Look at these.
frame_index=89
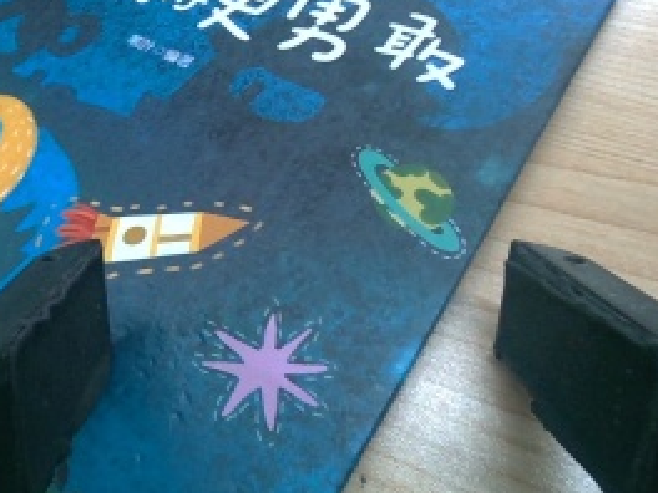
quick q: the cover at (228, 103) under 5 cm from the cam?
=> No
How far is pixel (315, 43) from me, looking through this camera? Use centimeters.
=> 13.3
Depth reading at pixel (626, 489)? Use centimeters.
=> 6.8
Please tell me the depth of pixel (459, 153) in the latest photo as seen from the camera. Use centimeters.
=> 10.6
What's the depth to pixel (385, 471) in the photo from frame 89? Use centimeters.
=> 9.9
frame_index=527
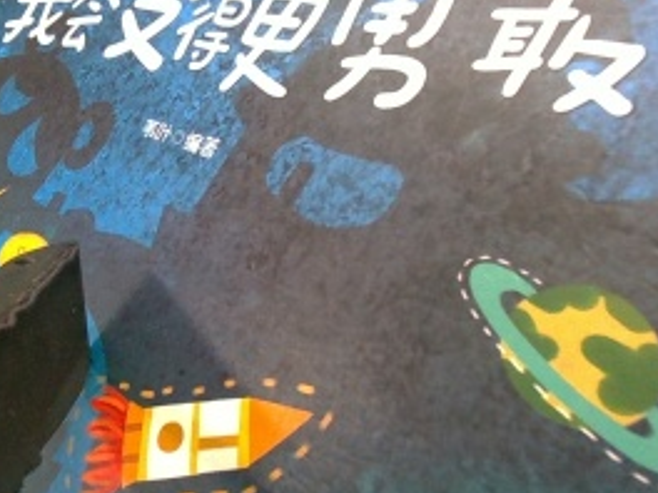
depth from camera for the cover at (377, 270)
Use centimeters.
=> 7.4
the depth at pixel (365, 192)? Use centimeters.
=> 8.0
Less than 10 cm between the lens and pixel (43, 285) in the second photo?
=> Yes
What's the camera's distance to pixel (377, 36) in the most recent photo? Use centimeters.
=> 8.9
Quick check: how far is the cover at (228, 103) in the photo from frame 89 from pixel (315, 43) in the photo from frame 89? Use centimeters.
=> 3.0
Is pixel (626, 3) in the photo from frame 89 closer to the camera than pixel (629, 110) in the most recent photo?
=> No
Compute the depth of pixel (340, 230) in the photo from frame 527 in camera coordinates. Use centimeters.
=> 7.9
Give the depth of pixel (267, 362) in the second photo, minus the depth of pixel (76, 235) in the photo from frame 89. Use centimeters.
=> -2.4
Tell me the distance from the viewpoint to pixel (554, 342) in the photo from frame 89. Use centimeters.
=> 7.9
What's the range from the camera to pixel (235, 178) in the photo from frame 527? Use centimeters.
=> 9.0
